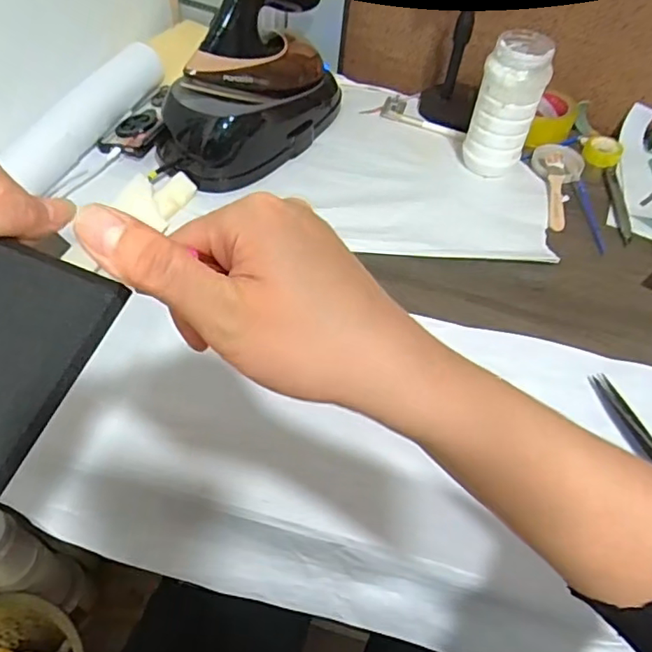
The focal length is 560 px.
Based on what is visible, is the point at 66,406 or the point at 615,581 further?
the point at 66,406

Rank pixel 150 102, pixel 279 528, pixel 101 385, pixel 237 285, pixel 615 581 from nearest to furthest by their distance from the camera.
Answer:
pixel 237 285 → pixel 615 581 → pixel 279 528 → pixel 101 385 → pixel 150 102

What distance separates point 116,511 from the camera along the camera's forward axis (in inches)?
20.12

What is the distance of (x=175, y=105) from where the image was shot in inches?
27.46

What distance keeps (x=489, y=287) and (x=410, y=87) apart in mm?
456

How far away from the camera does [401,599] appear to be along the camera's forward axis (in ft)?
1.597

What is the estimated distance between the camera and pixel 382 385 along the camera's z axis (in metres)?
0.201

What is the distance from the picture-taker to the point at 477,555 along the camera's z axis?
463 millimetres

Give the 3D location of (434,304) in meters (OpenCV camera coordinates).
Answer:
(0.123, -0.024, 0.635)

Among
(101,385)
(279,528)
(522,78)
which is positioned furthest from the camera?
(522,78)

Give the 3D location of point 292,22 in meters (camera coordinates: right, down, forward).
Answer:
(-0.052, -0.468, 0.863)

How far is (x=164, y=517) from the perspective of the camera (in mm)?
500

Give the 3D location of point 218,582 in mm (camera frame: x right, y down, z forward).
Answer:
(-97, 232, 507)

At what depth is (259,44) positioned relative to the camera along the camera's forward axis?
2.293 feet

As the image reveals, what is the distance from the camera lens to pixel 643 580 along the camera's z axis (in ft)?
0.736

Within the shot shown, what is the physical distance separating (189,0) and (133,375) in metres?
0.747

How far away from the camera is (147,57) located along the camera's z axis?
2.670 feet

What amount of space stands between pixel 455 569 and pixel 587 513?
0.270 meters

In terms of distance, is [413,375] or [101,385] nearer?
[413,375]

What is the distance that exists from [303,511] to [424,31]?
0.757 m

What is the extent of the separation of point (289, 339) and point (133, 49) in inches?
30.44

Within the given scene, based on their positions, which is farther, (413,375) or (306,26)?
(306,26)

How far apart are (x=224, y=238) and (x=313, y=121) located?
0.622 meters
